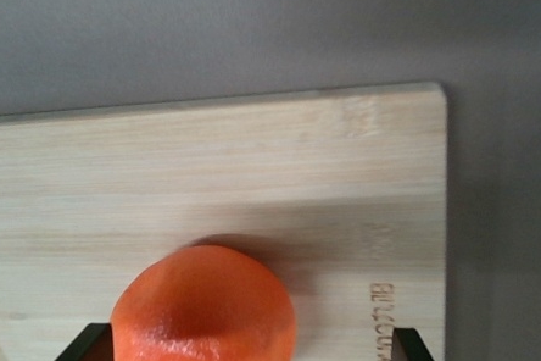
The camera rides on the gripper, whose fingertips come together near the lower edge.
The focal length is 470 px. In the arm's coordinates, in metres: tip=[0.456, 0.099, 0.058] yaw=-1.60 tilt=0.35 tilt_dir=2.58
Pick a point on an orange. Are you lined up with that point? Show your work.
Orange: at (206, 338)
Where the gripper would land: (261, 327)
Gap right in the image ~ -0.017 m
Gap up in the image ~ 0.003 m
Image right, in the arm's axes = (cos(yaw), sin(yaw)) = (cos(-1.60), sin(-1.60)) = (-0.029, -1.000)
Image up, in the arm's axes = (-sin(yaw), cos(yaw)) = (1.000, -0.029)
Move = gap right * image right + gap up * image up = -0.017 * (-0.029, -1.000) + 0.003 * (1.000, -0.029) = (0.003, 0.017) m
New position = tip + move = (0.456, 0.099) + (0.003, 0.017) = (0.459, 0.116) m
Length of the move = sqrt(0.003**2 + 0.017**2) = 0.017 m
Lined up (within 0.02 m)? 0.017 < 0.02, so yes
